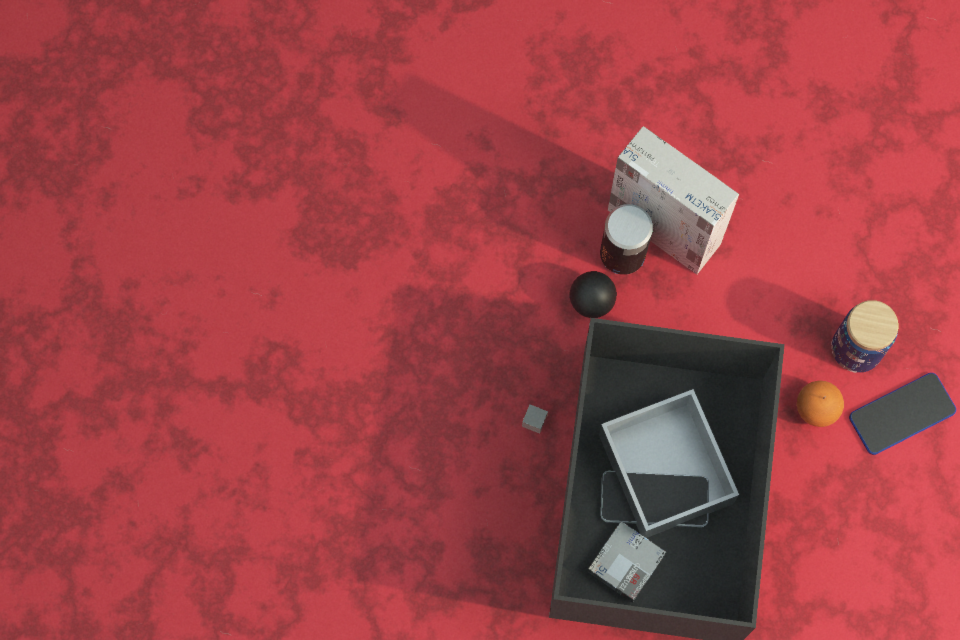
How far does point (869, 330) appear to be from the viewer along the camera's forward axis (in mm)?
2676

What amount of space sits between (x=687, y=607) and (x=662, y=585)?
4.5 cm

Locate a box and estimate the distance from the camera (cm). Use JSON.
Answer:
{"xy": [673, 198], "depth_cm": 264.0}

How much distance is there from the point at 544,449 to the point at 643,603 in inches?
9.98

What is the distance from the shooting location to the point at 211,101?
2903mm

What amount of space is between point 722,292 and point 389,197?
49.9 cm

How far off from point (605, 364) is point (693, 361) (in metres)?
0.128

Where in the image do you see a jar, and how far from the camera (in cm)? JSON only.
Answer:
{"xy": [865, 336], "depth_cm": 267.3}

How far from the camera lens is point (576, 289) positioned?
2763 millimetres

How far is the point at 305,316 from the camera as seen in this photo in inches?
110.58

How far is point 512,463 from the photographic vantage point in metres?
2.748

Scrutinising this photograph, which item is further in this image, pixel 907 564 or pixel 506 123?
pixel 506 123

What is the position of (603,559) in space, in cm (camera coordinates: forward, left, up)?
(268.1, -16.8, -32.6)

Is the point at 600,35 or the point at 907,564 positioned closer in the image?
the point at 907,564

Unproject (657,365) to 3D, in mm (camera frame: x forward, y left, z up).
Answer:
(2786, -251, -64)

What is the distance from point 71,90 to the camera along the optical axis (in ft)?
9.539

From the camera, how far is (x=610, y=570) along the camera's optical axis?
105.36 inches

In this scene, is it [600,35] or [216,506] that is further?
[600,35]

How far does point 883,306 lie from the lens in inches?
105.73
